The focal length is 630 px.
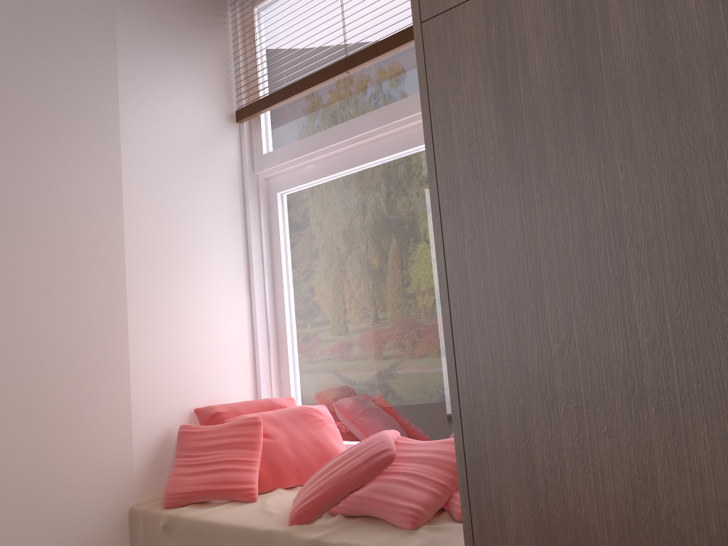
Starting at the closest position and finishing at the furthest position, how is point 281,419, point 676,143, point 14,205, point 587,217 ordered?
point 676,143 < point 587,217 < point 14,205 < point 281,419

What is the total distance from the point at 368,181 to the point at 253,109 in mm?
675

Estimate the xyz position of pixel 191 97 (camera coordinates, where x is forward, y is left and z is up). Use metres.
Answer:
(2.76, 0.75, 0.77)

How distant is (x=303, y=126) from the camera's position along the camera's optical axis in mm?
2752

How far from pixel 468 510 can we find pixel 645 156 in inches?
32.8

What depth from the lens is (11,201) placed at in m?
2.21

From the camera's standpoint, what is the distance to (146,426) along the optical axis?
7.81 feet

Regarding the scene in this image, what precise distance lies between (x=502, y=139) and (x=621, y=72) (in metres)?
0.27

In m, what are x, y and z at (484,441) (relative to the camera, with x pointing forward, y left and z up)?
(1.39, -0.27, -0.37)

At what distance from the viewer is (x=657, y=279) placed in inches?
46.0

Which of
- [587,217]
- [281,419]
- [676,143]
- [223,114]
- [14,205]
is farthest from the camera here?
[223,114]

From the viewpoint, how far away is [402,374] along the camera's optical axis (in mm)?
2433

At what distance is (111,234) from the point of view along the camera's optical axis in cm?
240

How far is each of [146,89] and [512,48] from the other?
1740 millimetres

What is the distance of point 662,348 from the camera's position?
1157mm

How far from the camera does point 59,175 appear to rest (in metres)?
2.31

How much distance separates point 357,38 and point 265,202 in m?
0.85

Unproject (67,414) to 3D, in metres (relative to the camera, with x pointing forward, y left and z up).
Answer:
(2.21, 1.04, -0.50)

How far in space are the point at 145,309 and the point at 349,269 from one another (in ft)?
2.70

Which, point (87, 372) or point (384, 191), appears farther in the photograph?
point (384, 191)

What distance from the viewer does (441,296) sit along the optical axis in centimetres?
147

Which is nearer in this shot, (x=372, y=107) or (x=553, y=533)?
(x=553, y=533)

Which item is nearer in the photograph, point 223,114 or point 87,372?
point 87,372
